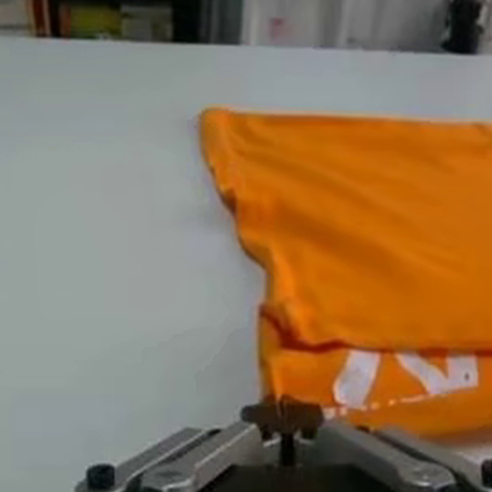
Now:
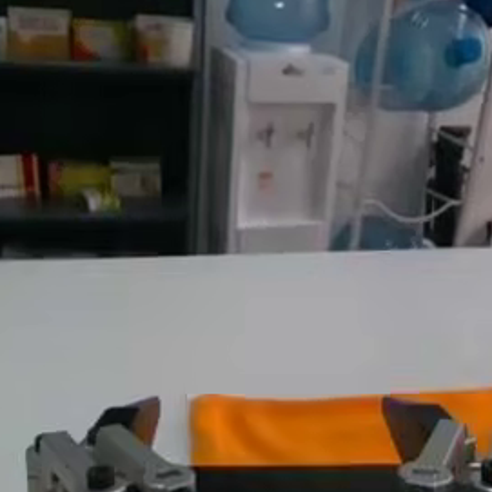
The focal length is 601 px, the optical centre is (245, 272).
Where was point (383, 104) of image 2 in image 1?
out of view
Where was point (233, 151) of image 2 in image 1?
out of view
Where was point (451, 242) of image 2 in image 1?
hidden
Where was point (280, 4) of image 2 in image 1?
out of view
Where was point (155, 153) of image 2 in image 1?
out of view
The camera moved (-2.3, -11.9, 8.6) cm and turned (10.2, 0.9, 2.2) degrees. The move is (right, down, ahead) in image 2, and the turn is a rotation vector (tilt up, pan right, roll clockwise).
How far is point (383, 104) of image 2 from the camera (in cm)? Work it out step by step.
In image 1: out of view, so can't triangulate
Estimated depth: about 162.9 cm
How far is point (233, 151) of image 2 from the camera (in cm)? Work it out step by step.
In image 1: out of view, so can't triangulate
Estimated depth: about 146.5 cm
